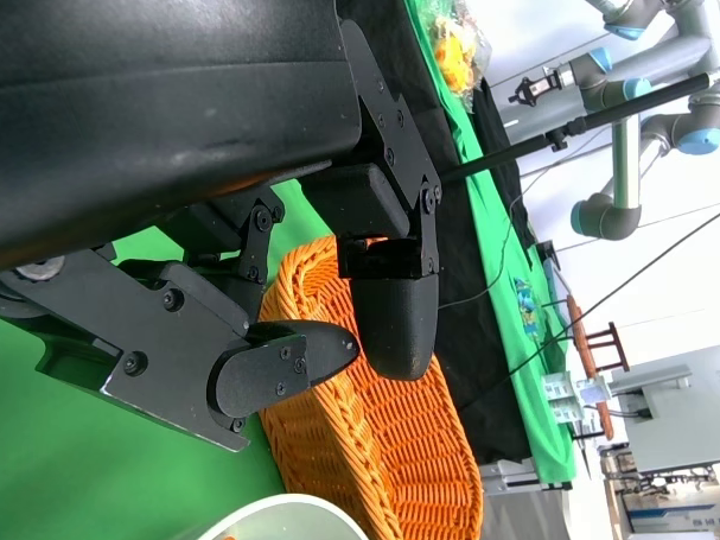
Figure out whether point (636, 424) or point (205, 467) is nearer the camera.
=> point (205, 467)
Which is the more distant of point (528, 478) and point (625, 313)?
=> point (625, 313)
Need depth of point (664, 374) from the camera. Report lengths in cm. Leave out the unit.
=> 141.0
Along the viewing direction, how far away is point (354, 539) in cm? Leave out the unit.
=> 24.6
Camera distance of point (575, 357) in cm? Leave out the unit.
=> 117.7
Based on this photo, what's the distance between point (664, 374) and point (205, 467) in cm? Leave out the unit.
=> 154.2
